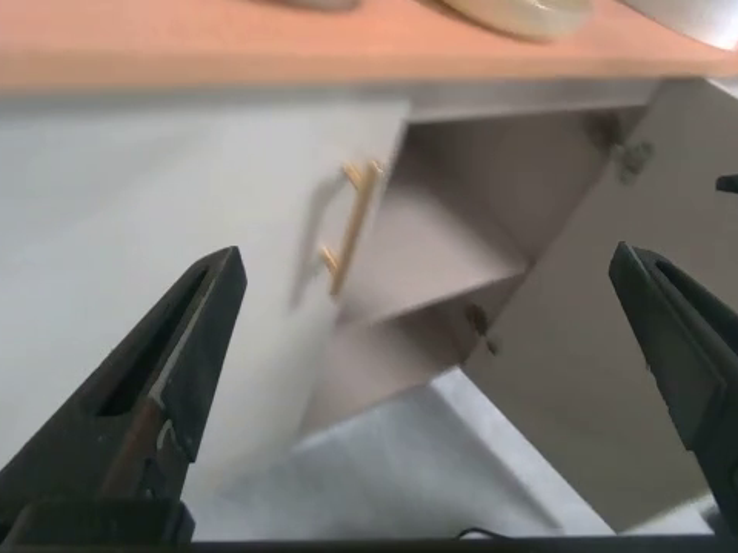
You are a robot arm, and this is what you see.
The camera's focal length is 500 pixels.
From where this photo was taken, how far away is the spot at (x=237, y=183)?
approximately 0.303 metres

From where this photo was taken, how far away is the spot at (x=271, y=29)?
approximately 0.254 metres

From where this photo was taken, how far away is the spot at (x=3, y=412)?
approximately 0.339 metres

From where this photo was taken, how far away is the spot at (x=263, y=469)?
approximately 0.775 metres

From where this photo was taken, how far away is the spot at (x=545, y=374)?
approximately 0.809 metres

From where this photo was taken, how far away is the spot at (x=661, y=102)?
approximately 0.550 metres

